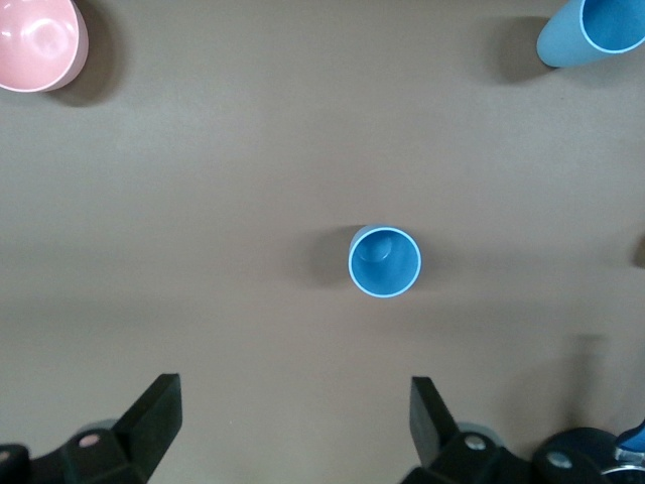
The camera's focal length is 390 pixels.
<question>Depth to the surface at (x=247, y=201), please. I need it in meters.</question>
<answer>0.517</answer>
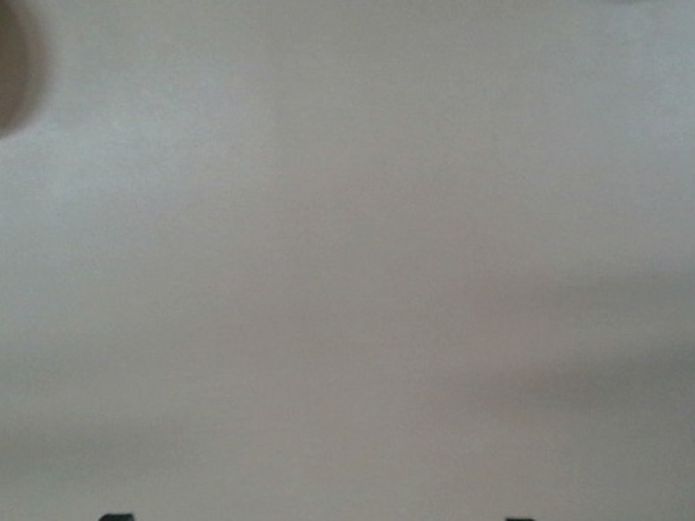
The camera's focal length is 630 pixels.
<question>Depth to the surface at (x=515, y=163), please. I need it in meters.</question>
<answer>0.506</answer>
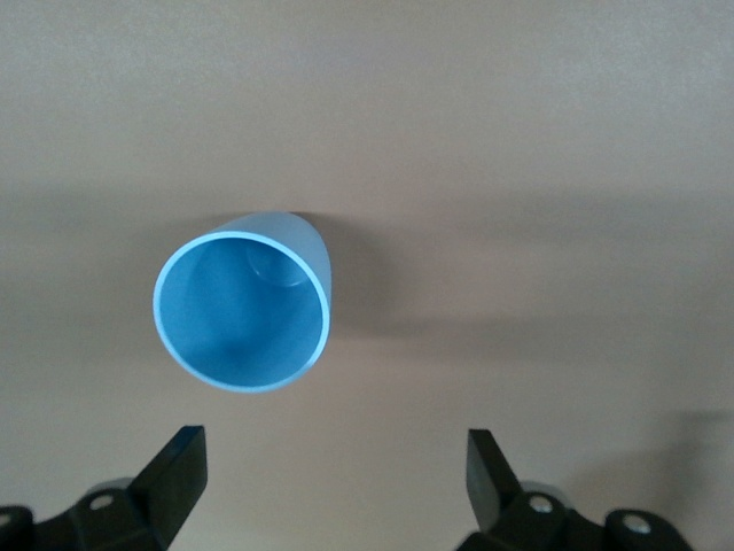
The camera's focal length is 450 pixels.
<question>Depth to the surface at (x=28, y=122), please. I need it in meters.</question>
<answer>0.270</answer>
